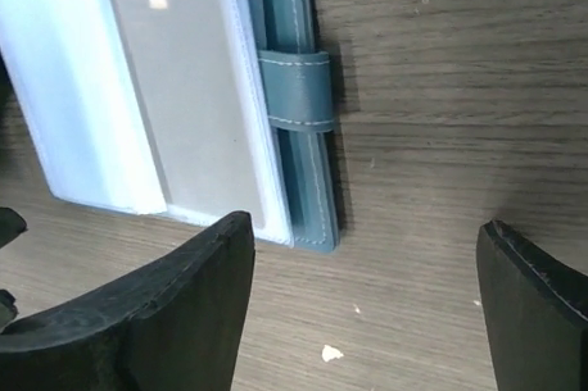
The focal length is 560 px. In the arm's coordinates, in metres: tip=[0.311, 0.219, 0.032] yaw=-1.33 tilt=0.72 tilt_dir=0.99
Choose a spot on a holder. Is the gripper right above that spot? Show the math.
Holder: pixel (66, 76)
Where the gripper would land: (397, 204)
Gap right in the picture ≈ -0.130 m
Gap up in the picture ≈ 0.027 m
Picture right, in the arm's axes = (cos(yaw), sin(yaw)) = (cos(-1.33), sin(-1.33)) = (0.238, -0.971)
Picture up, in the arm's axes = (-sin(yaw), cos(yaw)) = (0.971, 0.238)
Move = gap right × picture right + gap up × picture up = -0.130 × (0.238, -0.971) + 0.027 × (0.971, 0.238) = (-0.005, 0.133) m
Target = tip + move = (0.311, 0.219) + (-0.005, 0.133) = (0.306, 0.352) m
Length of the move = √((-0.005)² + 0.133²) = 0.133 m
Lined up (within 0.02 m)? 0.133 ≥ 0.02, so no
